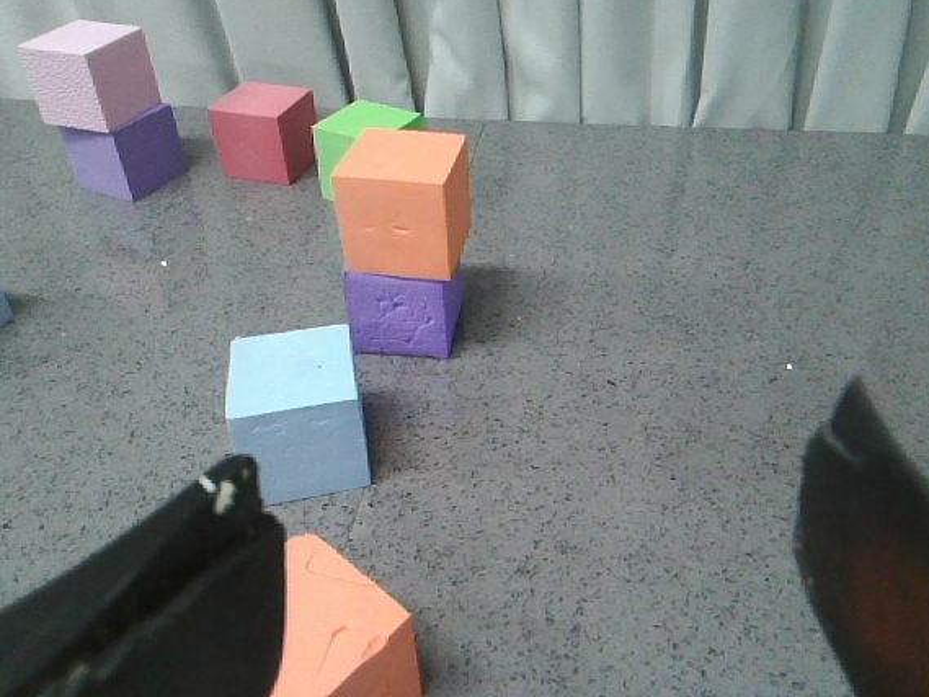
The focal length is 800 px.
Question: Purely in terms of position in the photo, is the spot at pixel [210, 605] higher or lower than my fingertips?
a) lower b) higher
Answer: a

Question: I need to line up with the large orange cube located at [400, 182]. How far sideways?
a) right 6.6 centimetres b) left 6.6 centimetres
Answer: b

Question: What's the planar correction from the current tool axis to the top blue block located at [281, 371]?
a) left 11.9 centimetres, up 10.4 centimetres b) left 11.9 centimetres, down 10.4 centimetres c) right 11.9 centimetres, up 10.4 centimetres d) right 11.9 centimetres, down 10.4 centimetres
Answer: b

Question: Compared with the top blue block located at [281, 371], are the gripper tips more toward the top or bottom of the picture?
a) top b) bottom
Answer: b

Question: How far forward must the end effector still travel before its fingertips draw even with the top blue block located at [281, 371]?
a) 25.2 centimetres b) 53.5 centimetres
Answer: a

